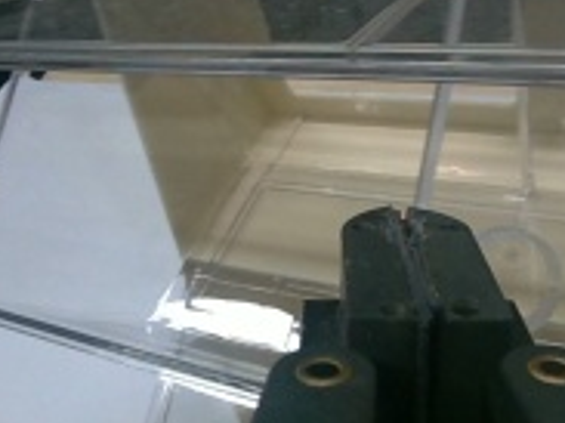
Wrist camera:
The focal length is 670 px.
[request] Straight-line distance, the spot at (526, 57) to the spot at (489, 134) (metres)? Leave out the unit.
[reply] 0.184
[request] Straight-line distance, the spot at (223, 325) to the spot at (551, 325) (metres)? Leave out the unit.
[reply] 0.122
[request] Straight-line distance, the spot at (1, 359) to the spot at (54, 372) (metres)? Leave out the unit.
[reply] 0.048
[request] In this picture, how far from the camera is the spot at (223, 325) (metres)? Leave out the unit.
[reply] 0.263
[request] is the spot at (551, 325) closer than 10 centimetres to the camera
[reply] No
